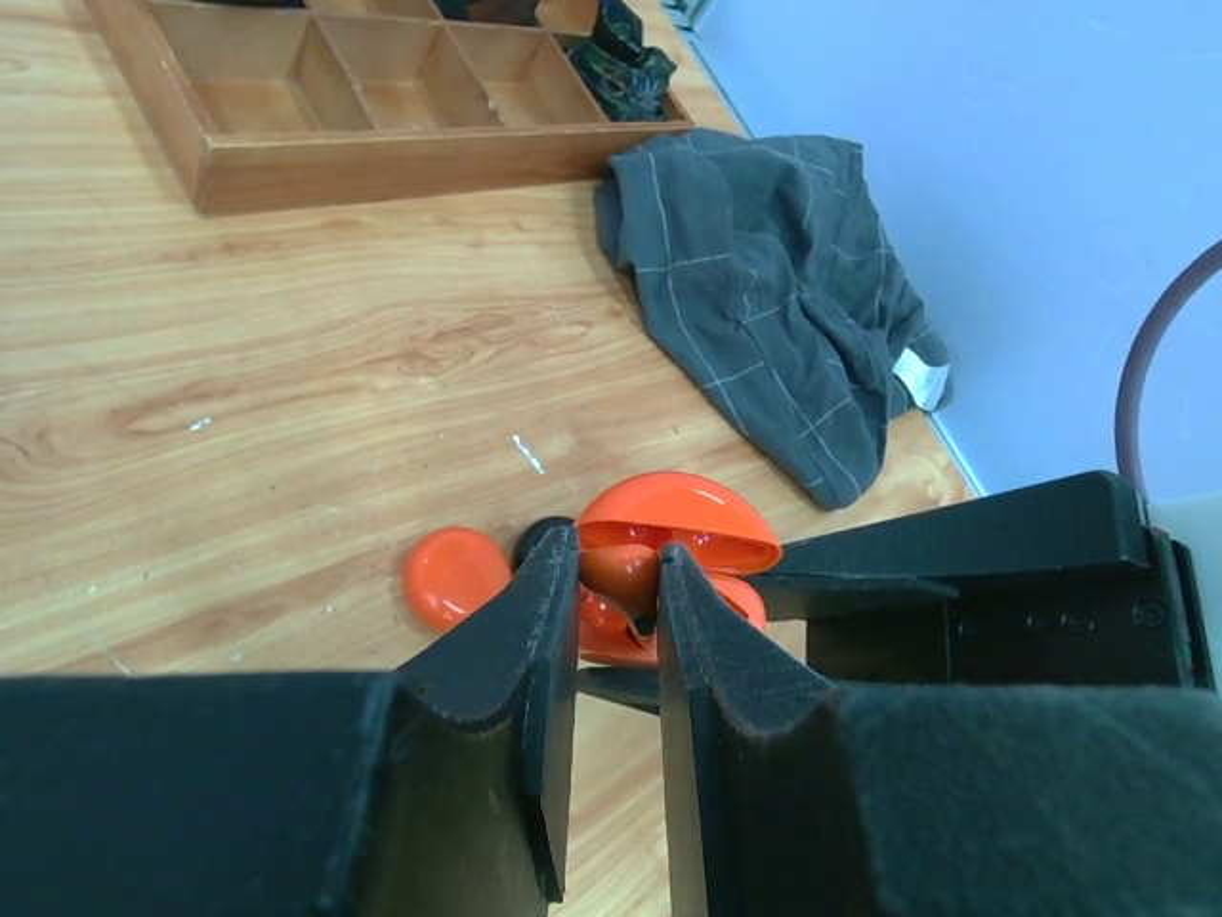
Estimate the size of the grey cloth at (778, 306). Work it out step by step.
Physical size ≈ 28.1 cm
Opposite edges: (703, 131), (859, 496)
Apparent size = sqrt((859 - 703)^2 + (496 - 131)^2) = 397 px
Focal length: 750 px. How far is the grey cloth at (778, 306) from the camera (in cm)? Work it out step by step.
Distance from the camera = focal length * physical size / apparent size = 750 * 28.1 / 397 = 53.1 cm
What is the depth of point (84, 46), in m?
0.373
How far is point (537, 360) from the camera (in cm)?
43.6
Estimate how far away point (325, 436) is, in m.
0.348
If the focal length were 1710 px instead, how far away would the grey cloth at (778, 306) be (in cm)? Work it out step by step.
Distance from the camera = focal length * physical size / apparent size = 1710 * 28.1 / 397 = 121.0 cm
